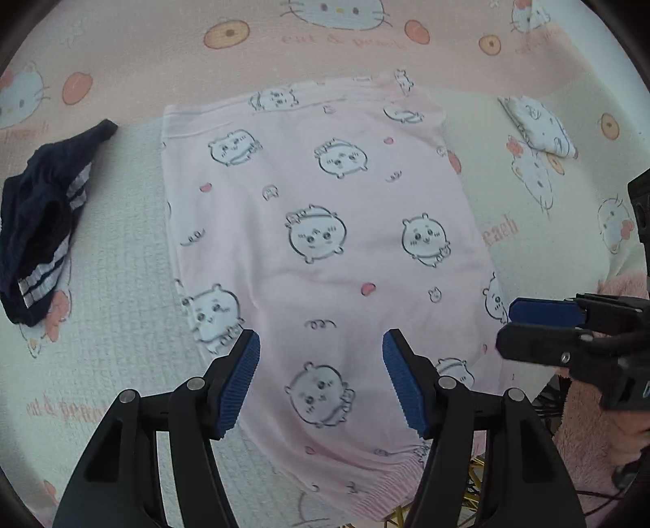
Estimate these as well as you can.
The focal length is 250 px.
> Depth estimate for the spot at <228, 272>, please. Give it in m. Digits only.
0.147
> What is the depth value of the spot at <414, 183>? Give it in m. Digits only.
0.191
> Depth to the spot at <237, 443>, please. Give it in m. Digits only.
0.124
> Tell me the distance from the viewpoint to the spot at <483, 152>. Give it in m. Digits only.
0.227
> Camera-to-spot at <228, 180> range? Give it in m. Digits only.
0.167
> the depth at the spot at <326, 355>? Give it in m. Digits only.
0.140
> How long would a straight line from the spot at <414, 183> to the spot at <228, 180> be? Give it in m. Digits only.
0.149
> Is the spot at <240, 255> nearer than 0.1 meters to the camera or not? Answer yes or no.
No
